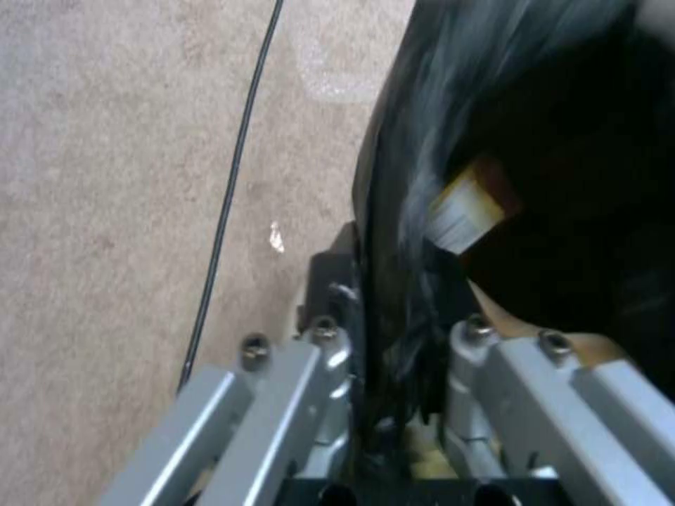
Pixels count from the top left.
[request] How far does the camera sit from pixel (146, 329)?
(A) 13.6 inches
(B) 3.4 inches
(C) 6.8 inches
(D) 27.1 inches
[reply] (A) 13.6 inches
[request] Range to pixel (213, 289)?
(A) 3.9 inches
(B) 14.6 inches
(C) 7.6 inches
[reply] (B) 14.6 inches
[request] Between pixel (114, 62) and pixel (59, 481), what's closest to the camera?
(A) pixel (59, 481)
(B) pixel (114, 62)
[reply] (A) pixel (59, 481)
[request] Please tell me whether pixel (322, 240) or pixel (195, 354) is farther from the camera.
(A) pixel (195, 354)
(B) pixel (322, 240)
[reply] (B) pixel (322, 240)
[request] Pixel (275, 225) is how far from the camera?
(A) 39.2 inches
(B) 25.1 inches
(C) 10.3 inches
(D) 16.1 inches
[reply] (D) 16.1 inches
[request] Now find how far pixel (114, 62) is from pixel (322, 240).
(A) 23.2 inches
(B) 12.1 inches
[reply] (B) 12.1 inches
